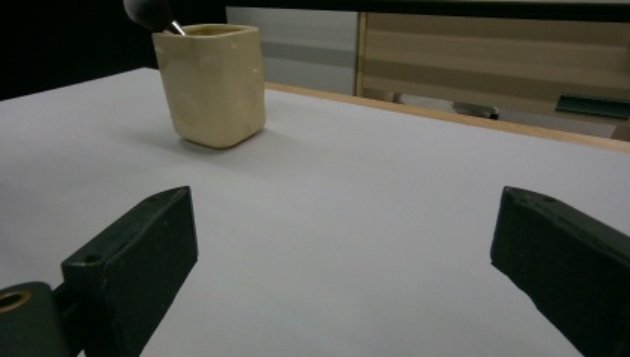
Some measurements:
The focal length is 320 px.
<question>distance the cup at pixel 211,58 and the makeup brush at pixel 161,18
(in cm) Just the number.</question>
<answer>7.2</answer>
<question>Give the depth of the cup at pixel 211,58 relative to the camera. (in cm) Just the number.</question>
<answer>28.1</answer>
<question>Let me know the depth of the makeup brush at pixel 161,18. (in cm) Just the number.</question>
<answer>30.0</answer>
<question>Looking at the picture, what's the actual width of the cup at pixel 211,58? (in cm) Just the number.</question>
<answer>9.6</answer>
